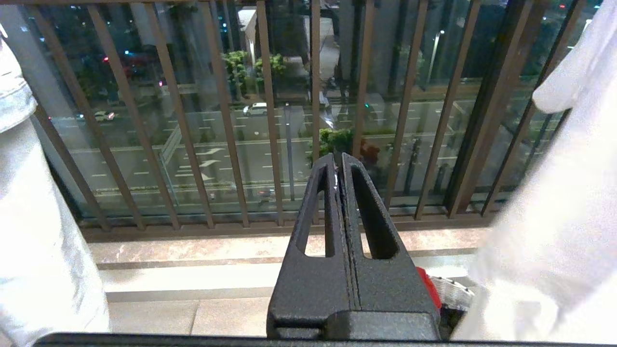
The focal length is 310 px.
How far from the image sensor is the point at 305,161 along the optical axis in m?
1.034

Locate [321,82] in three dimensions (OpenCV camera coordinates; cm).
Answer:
(3.4, -26.8, 87.6)

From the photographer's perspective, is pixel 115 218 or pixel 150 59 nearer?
pixel 150 59

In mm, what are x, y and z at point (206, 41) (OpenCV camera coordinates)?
(-266, -350, 801)

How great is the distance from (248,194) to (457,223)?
2.532ft

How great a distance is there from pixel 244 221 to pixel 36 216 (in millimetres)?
659

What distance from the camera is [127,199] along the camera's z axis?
1.082m

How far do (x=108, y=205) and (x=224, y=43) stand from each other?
29.23 inches

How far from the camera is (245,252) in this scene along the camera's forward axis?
1106mm

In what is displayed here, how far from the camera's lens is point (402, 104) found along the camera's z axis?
92.2 centimetres

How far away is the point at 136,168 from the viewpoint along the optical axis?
1.025m

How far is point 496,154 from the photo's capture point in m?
1.026

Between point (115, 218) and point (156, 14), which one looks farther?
point (115, 218)

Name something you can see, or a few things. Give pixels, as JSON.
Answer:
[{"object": "garment", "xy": [559, 216]}]

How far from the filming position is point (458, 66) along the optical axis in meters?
0.860

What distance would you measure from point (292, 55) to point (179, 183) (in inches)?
22.64

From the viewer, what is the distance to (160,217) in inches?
45.21
